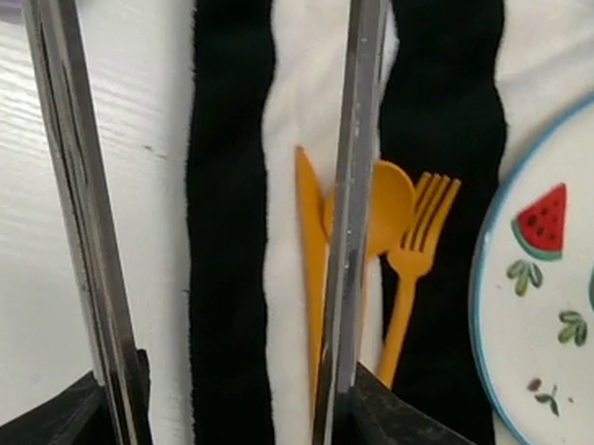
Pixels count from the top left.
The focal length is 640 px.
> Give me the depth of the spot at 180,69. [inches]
Roughly 10.8 in.
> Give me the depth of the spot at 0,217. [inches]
Roughly 10.0 in.
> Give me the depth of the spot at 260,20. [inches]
Roughly 10.5 in.
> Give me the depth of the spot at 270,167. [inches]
Roughly 10.6 in.
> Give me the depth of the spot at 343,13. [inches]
Roughly 11.2 in.
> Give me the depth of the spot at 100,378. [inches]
Roughly 4.5 in.
